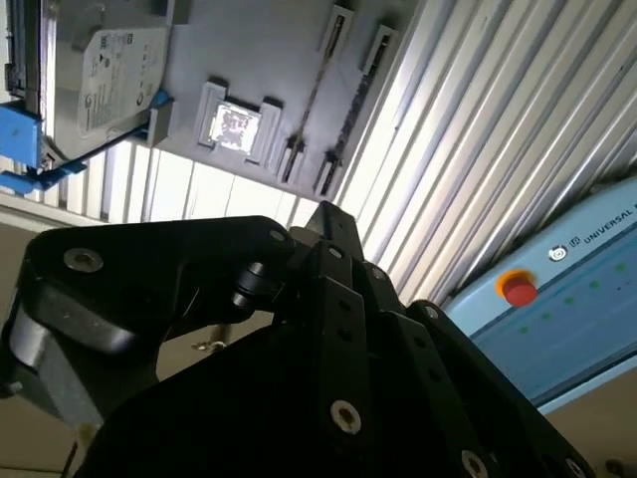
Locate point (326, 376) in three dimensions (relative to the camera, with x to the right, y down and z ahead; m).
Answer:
(0.002, 0.024, 0.068)

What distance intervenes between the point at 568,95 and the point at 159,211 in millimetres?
385

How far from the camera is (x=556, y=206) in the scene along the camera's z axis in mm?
385

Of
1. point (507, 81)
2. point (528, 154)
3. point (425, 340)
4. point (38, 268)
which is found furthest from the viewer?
point (528, 154)

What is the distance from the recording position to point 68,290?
65mm

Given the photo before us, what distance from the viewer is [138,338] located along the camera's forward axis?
0.215 ft

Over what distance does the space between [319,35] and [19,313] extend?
0.960 feet

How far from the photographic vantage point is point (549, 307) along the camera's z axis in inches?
16.02

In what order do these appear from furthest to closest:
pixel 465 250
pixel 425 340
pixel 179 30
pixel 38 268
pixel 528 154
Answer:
1. pixel 465 250
2. pixel 528 154
3. pixel 179 30
4. pixel 425 340
5. pixel 38 268

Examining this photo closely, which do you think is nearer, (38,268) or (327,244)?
(38,268)

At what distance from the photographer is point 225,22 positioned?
0.30 m

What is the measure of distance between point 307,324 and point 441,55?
0.30m

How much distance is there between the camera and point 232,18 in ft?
0.97

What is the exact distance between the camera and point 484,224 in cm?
39.3

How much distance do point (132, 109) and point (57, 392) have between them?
25.7 cm

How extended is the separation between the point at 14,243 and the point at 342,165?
350 millimetres

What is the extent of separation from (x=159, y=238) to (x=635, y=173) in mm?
438

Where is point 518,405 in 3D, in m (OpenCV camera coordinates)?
(0.045, 0.037, 0.087)

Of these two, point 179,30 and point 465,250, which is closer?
point 179,30

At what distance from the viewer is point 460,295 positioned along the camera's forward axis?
406 millimetres

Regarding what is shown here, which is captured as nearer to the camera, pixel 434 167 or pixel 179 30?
pixel 179 30

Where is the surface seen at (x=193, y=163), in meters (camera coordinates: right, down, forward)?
(-0.114, -0.069, 0.362)

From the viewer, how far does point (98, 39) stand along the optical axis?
0.21 meters
